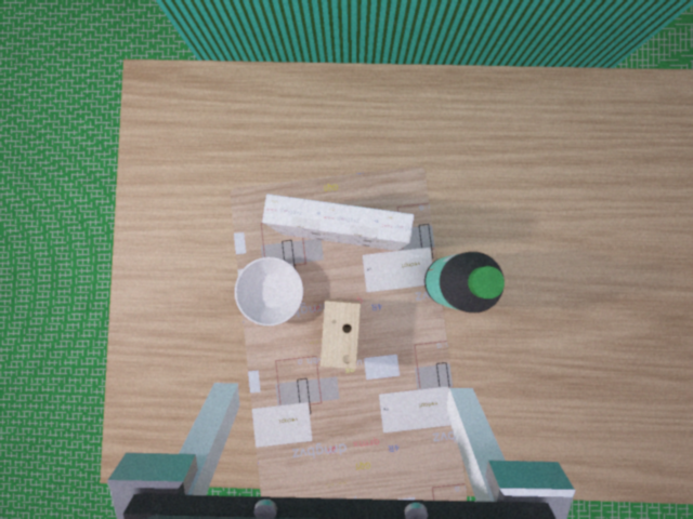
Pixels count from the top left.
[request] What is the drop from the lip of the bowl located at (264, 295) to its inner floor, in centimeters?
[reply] Approx. 2.9 cm
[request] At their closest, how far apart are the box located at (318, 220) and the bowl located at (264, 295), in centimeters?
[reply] Approx. 3.3 cm
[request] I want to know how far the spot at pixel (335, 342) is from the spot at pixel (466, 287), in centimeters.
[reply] Approx. 16.4 cm
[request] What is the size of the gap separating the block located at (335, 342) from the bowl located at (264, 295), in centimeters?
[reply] Approx. 3.1 cm
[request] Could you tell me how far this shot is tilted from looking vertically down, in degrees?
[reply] Approx. 3 degrees
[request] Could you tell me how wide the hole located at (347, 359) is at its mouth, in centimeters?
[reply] Approx. 1.1 cm
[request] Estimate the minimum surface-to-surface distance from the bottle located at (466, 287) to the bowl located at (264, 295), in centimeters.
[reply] Approx. 15.6 cm
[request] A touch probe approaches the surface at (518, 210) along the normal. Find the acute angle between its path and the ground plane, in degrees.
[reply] Approx. 90 degrees
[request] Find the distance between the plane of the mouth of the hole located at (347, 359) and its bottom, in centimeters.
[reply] Approx. 0.5 cm
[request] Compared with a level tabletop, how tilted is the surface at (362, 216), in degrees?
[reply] Approx. 0 degrees
